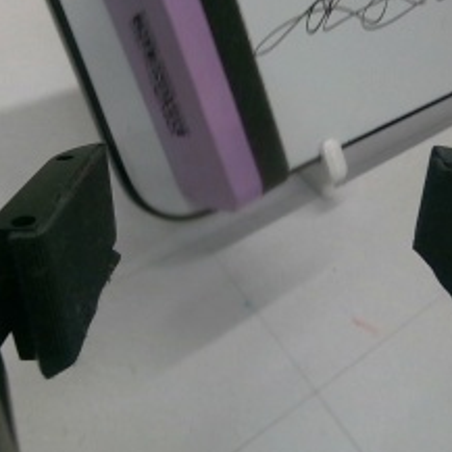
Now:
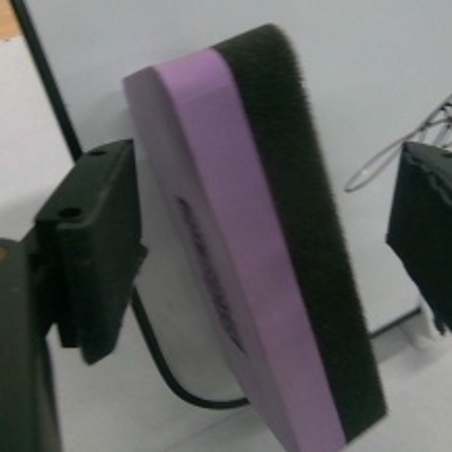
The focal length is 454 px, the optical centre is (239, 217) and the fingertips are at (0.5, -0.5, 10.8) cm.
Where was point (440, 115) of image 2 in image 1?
[320, 5]
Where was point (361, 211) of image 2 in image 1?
[275, 75]
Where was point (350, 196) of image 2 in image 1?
[263, 59]
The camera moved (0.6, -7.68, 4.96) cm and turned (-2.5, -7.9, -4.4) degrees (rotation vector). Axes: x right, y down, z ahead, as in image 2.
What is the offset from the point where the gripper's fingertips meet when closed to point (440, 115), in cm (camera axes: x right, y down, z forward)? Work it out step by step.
In image 1: (320, 5)
Lens distortion: small
With the camera's turn undone = (320, 5) rotated by (2.5, 7.9, 4.4) degrees = (407, -19)
Disparity in y = -19 - 115 = -134 px
Pixels from centre = -19 - 217 = -236 px
Depth = (focal length * move down - pixels from centre * move ahead) / disparity = (454 * (-7.68) - (-236) * 4.96) / (-134) = (-3486.72 - (-1170.56)) / (-134) = -2316.16 / (-134) = 17.3 cm
Right of the camera = (x - centre x) * depth / focal length = (440 - 239) * 17.3 / 454 = 7.7 cm
Down from the camera = (y - centre y) * depth / focal length = (115 - 217) * 17.3 / 454 = -3.9 cm
Offset = (right, down, depth) - fingertips = (7.7, -3.9, 17.3) - (0.5, -0.5, 10.8) = (7.2, -3.4, 6.5) cm
Between the fingers? no
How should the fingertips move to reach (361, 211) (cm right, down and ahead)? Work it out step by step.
In image 1: (275, 75)
Lens distortion: small
With the camera's turn undone = (275, 75) rotated by (2.5, 7.9, 4.4) degrees = (352, 55)
Disparity in y = 55 - 211 = -156 px
Pixels from centre = 55 - 217 = -162 px
Depth = (focal length * move down - pixels from centre * move ahead) / disparity = (454 * (-7.68) - (-162) * 4.96) / (-156) = (-3486.72 - (-803.52)) / (-156) = -2683.2 / (-156) = 17.2 cm
Right of the camera = (x - centre x) * depth / focal length = (361 - 239) * 17.2 / 454 = 4.6 cm
Down from the camera = (y - centre y) * depth / focal length = (211 - 217) * 17.2 / 454 = -0.2 cm
Offset = (right, down, depth) - fingertips = (4.6, -0.2, 17.2) - (0.5, -0.5, 10.8) = (4.1, 0.3, 6.4) cm
Between the fingers? no
